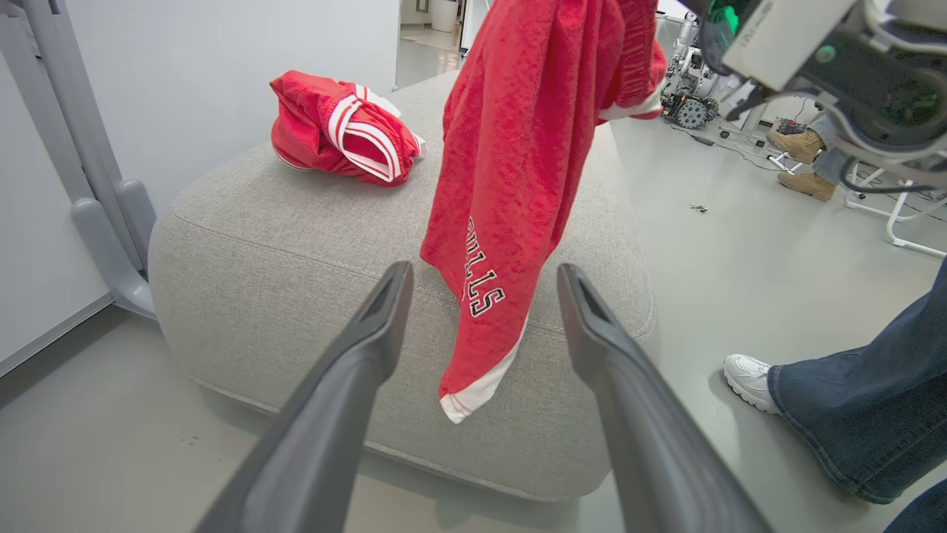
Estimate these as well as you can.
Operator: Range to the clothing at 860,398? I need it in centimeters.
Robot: That's 53.5 centimeters.
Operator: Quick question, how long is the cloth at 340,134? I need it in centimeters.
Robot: Probably 14.3 centimeters.
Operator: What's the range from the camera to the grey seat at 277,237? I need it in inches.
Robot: 13.5 inches or so.
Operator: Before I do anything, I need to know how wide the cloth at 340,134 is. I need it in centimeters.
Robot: Probably around 9.1 centimeters.
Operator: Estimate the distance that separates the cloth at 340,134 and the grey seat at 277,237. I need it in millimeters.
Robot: Around 117 millimeters, point to point.
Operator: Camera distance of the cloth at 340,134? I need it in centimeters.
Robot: I'd estimate 33.4 centimeters.
